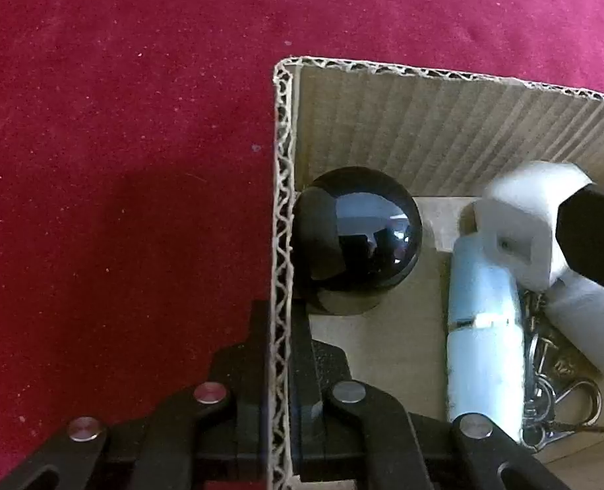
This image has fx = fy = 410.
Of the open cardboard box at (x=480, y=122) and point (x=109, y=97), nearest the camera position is the open cardboard box at (x=480, y=122).
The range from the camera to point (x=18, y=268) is 0.134 metres.
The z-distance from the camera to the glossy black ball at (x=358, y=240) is 0.104 metres.
